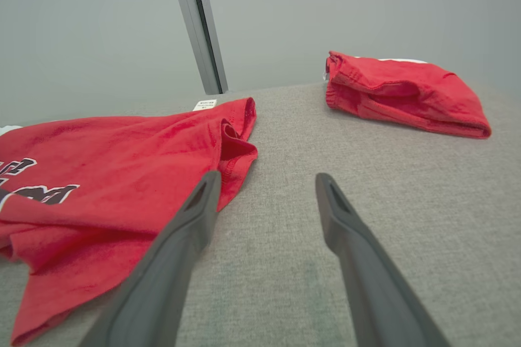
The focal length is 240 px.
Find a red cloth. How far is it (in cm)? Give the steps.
Location: (407, 93)
Edge pixels: (328, 82), (481, 105)
Size in the image = sqrt((481 - 328)^2 + (105 - 82)^2) = 155 px
Actual size ≈ 14.0 cm
Depth = focal length * actual size / size in the image = 240 * 14.0 / 155 = 21.7 cm
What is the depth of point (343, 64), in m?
0.225
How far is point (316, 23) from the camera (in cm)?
55.1
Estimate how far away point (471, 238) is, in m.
0.143
